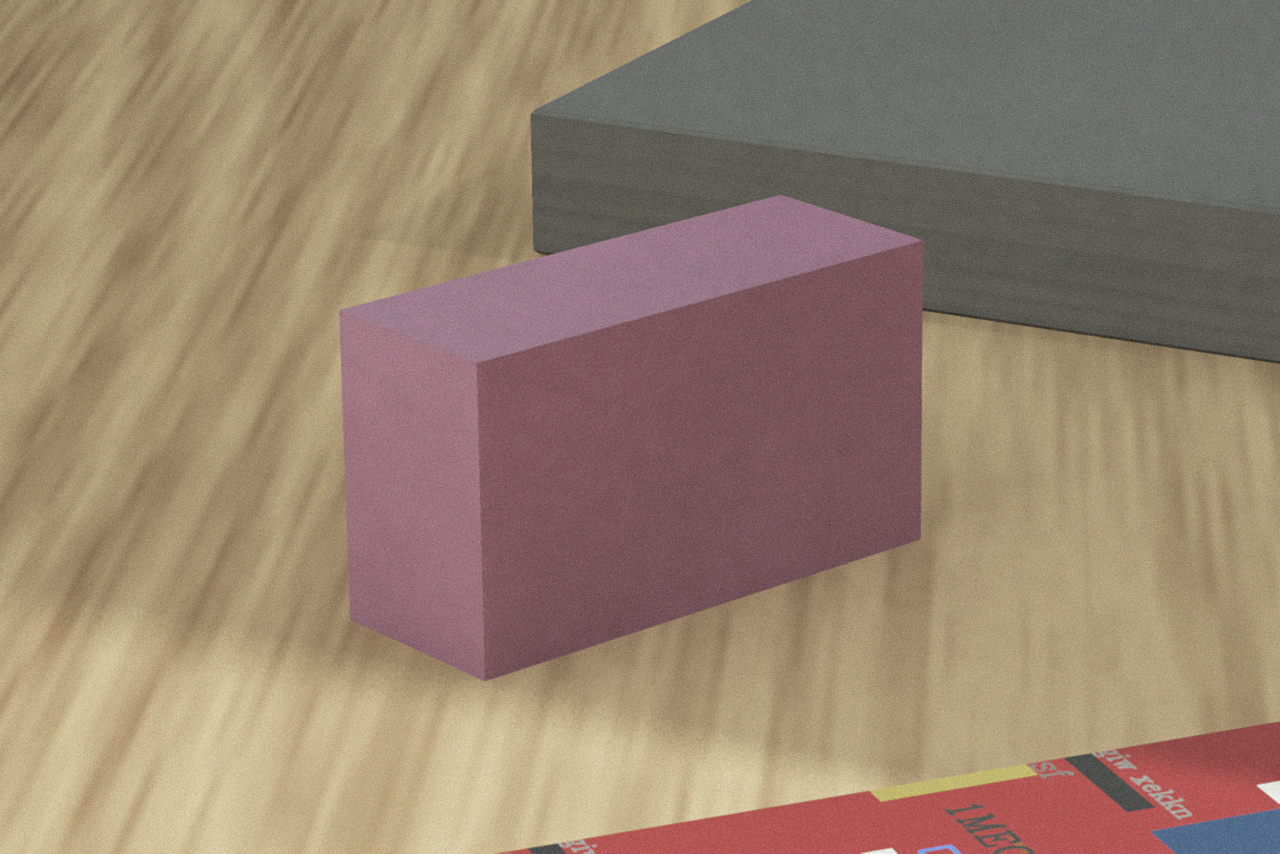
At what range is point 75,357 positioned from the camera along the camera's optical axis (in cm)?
82.7

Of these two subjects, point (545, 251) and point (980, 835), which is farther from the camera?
point (545, 251)

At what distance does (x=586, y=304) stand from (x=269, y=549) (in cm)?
7.5

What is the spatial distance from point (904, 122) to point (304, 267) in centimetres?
11.2

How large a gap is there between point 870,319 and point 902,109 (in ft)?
0.50

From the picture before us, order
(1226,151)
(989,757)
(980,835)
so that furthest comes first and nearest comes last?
1. (1226,151)
2. (989,757)
3. (980,835)

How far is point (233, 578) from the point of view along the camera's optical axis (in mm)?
727

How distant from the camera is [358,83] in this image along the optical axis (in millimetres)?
991

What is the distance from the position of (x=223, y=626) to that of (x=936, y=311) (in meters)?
0.18

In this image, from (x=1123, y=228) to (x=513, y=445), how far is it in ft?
0.58

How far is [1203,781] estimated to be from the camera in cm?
62.4

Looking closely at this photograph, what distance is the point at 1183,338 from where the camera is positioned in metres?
0.82

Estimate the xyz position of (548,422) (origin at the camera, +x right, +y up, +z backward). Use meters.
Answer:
(-0.013, 0.001, -0.683)

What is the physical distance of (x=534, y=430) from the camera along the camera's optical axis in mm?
682

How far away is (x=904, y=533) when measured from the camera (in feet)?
2.42

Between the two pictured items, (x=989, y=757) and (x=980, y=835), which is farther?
(x=989, y=757)

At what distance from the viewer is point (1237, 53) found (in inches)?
35.43

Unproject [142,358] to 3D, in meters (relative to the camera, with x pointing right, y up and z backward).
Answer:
(-0.085, 0.012, -0.826)

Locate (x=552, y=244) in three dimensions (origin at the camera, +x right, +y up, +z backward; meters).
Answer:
(-0.016, 0.033, -0.876)

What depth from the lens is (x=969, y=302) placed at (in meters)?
0.84

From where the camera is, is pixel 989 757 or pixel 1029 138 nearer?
pixel 989 757

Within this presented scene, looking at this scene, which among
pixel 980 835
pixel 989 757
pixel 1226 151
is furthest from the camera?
pixel 1226 151

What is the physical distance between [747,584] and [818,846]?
114mm
